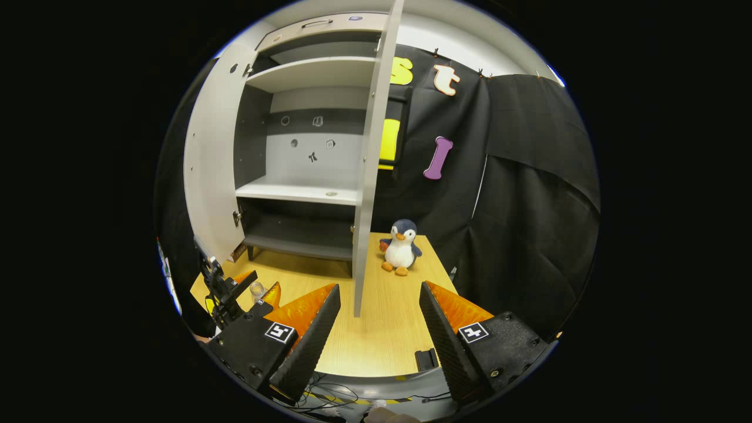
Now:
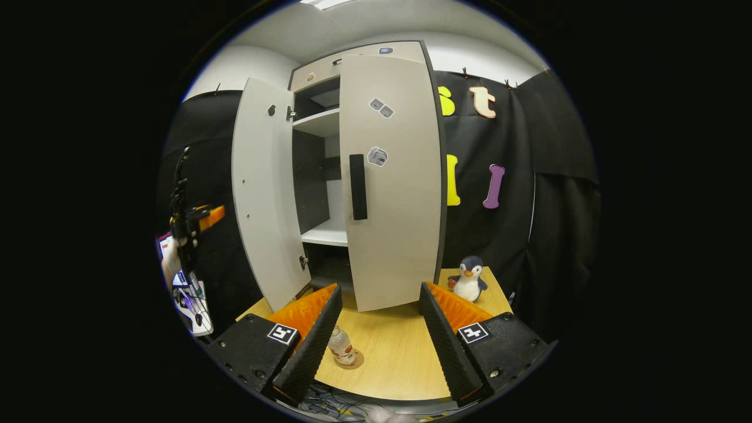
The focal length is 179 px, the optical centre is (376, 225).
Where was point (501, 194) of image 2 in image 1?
[445, 167]
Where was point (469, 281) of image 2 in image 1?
[402, 245]
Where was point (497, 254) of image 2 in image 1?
[436, 226]
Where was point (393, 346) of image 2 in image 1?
hidden
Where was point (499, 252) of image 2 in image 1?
[438, 224]
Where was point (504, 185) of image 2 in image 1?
[450, 160]
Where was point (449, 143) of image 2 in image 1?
[396, 109]
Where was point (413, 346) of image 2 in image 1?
[344, 312]
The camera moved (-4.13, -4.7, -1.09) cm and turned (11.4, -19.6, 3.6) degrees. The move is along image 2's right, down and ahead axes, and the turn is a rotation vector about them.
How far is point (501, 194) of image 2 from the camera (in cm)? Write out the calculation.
In image 1: (445, 167)
Lens distortion: too large to triangulate
Depth by eye ≈ 78.8 cm
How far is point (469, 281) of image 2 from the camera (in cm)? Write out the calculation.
In image 1: (402, 245)
Lens distortion: too large to triangulate
Depth by eye ≈ 51.5 cm
